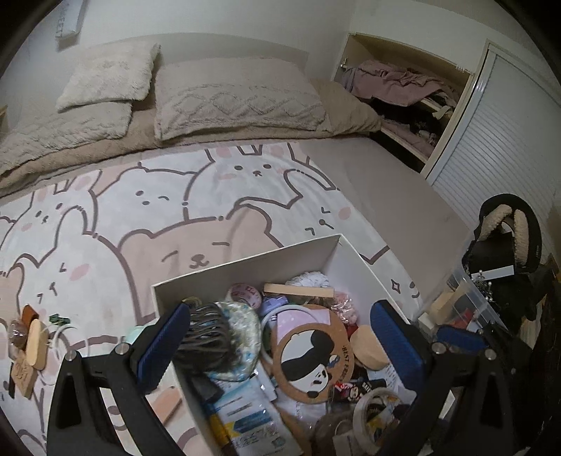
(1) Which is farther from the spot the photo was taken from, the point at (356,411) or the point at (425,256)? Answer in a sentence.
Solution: Of the point at (356,411) and the point at (425,256), the one sitting further away is the point at (425,256).
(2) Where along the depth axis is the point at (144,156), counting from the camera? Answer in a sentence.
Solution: The camera sees the point at (144,156) at a depth of 0.524 metres.
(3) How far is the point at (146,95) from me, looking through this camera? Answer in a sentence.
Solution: The point at (146,95) has a depth from the camera of 0.537 metres.
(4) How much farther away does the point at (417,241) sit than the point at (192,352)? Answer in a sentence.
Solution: Seen from the camera, the point at (417,241) lies further off than the point at (192,352) by about 0.355 metres.
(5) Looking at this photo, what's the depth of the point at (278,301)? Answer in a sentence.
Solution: In camera coordinates, the point at (278,301) has a depth of 0.284 metres.
